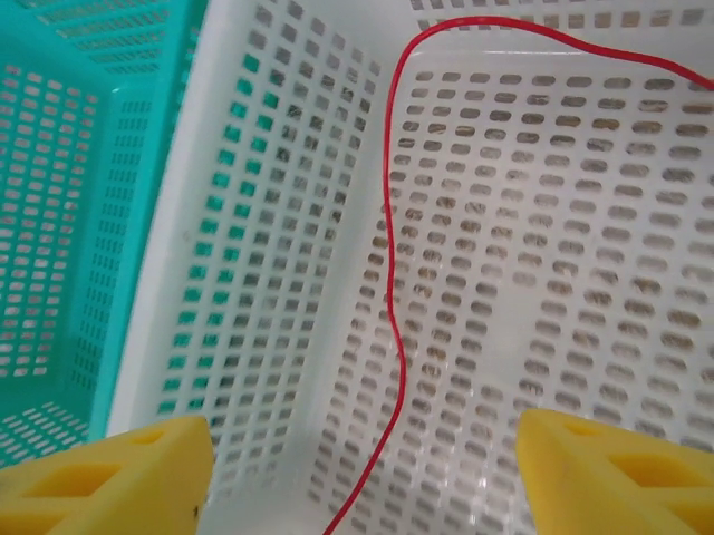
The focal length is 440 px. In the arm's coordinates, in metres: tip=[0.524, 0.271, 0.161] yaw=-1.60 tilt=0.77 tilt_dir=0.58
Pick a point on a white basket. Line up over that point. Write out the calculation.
White basket: at (553, 183)
Where the gripper would land: (496, 380)
Offset right in the picture: about 0.033 m
Offset up in the picture: about 0.090 m
Picture right, in the arm's axes = (cos(yaw), sin(yaw)) = (cos(-1.60), sin(-1.60)) = (-0.029, -1.000)
Picture up, in the arm's axes = (-sin(yaw), cos(yaw)) = (1.000, -0.029)
Move = offset right * picture right + offset up * picture up = 0.033 * (-0.029, -1.000) + 0.090 * (1.000, -0.029) = (0.089, -0.036) m
Target = tip + move = (0.524, 0.271) + (0.089, -0.036) = (0.613, 0.235) m
Length of the move = sqrt(0.089^2 + (-0.036)^2) = 0.096 m
Already lined up (within 0.02 m)? 0.096 >= 0.02, so no
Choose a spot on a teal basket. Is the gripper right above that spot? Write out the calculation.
Teal basket: at (95, 69)
Where the gripper would land: (496, 380)
Offset right in the picture: about -0.302 m
Offset up in the picture: about 0.249 m
Picture right, in the arm's axes = (cos(yaw), sin(yaw)) = (cos(-1.60), sin(-1.60)) = (-0.029, -1.000)
Picture up, in the arm's axes = (-sin(yaw), cos(yaw)) = (1.000, -0.029)
Move = offset right * picture right + offset up * picture up = -0.302 * (-0.029, -1.000) + 0.249 * (1.000, -0.029) = (0.258, 0.295) m
Target = tip + move = (0.524, 0.271) + (0.258, 0.295) = (0.782, 0.566) m
Length of the move = sqrt(0.258^2 + 0.295^2) = 0.392 m
Lined up (within 0.02 m)? 0.392 >= 0.02, so no
